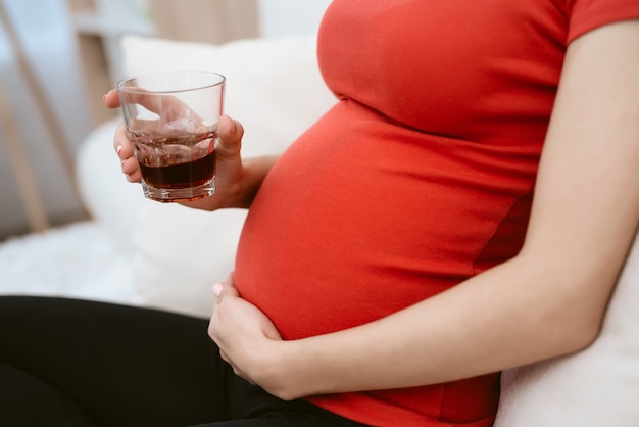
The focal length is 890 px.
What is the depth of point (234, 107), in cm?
97.1
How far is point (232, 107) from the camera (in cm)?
97.1
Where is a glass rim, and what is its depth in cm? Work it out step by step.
Pixel: (193, 87)
Edges: (115, 85), (226, 79)
Apparent span = sqrt((226 - 115)^2 + (85 - 79)^2) = 111 px
Real span ≈ 8.5 cm
Distance = focal length * real span / apparent span = 890 * 8.5 / 111 = 68.2 cm
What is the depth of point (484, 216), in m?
0.647
